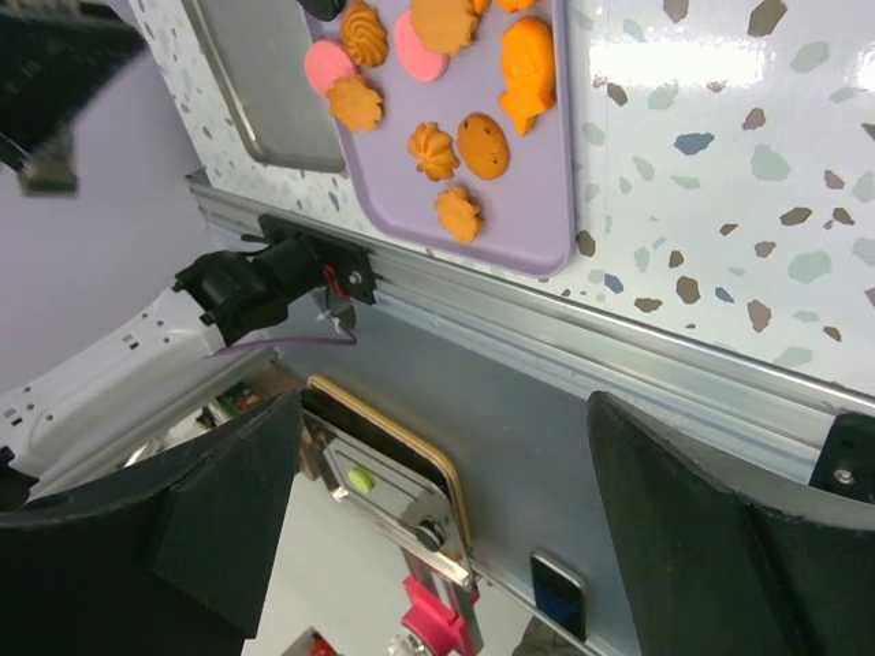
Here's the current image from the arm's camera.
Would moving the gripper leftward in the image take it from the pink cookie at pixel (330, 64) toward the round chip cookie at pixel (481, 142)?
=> No
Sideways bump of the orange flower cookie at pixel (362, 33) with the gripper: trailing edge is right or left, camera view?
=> Right
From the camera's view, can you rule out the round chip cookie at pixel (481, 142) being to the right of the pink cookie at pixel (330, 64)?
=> No
